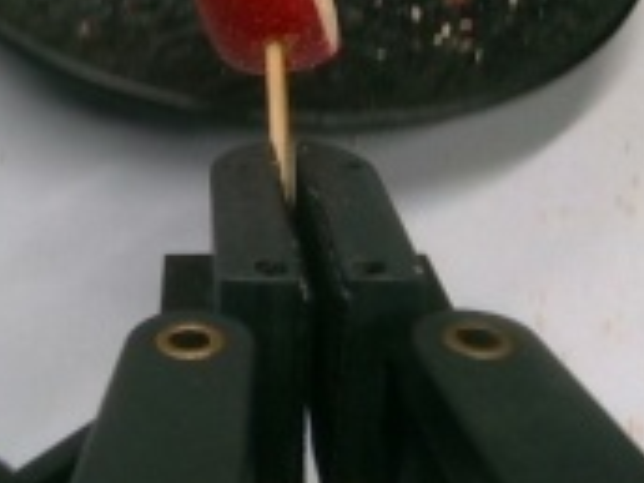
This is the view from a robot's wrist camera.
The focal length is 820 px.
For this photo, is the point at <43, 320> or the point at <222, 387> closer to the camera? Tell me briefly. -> The closer one is the point at <222, 387>.
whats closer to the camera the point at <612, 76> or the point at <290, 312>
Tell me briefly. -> The point at <290, 312> is nearer the lens.
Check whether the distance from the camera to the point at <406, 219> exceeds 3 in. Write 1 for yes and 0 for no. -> 1
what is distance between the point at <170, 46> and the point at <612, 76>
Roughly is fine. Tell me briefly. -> It's about 5 in.
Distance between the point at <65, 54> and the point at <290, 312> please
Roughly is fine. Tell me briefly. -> My estimate is 4 in.
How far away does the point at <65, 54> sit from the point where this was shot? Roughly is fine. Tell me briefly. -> I'd say 6 in.
